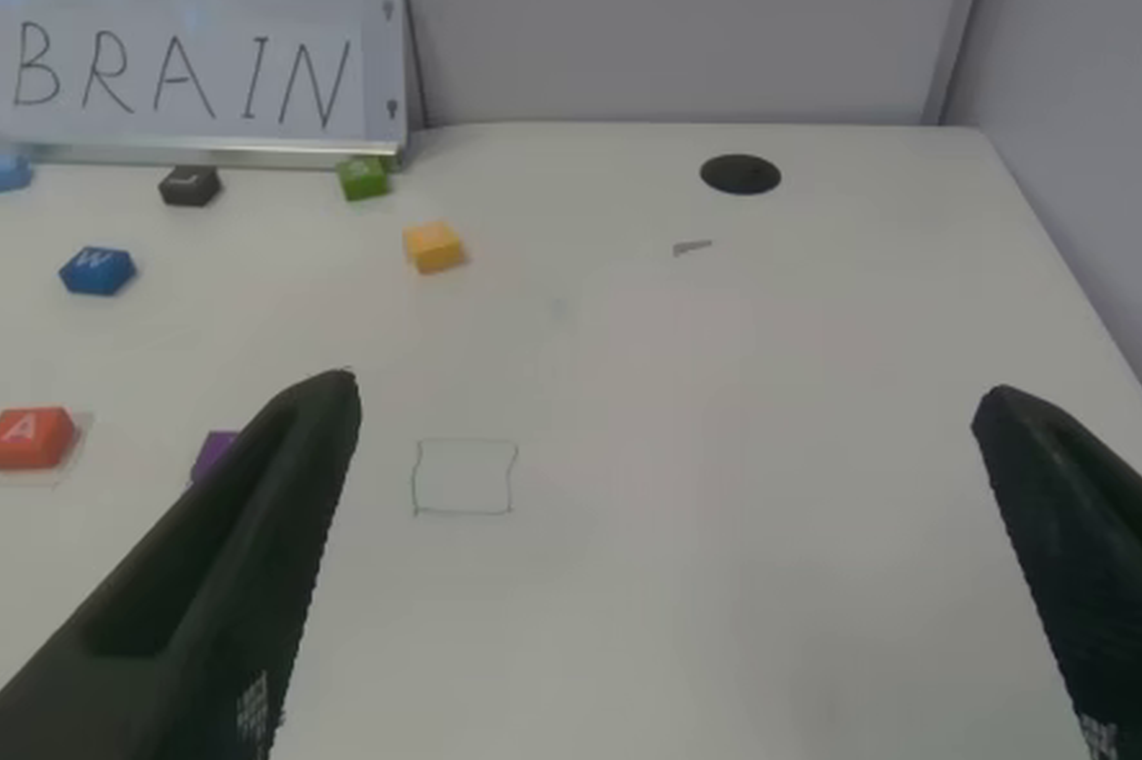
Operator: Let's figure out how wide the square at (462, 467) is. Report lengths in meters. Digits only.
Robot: 0.047
